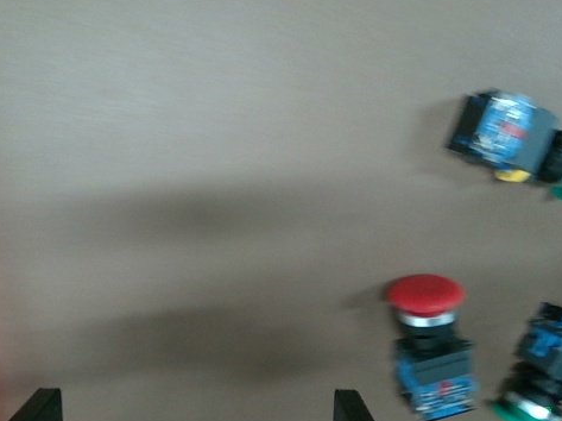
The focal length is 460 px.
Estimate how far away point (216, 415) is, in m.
0.28
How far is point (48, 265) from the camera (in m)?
0.25
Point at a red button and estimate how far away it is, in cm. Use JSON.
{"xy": [423, 294], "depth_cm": 25.4}
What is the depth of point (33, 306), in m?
0.25
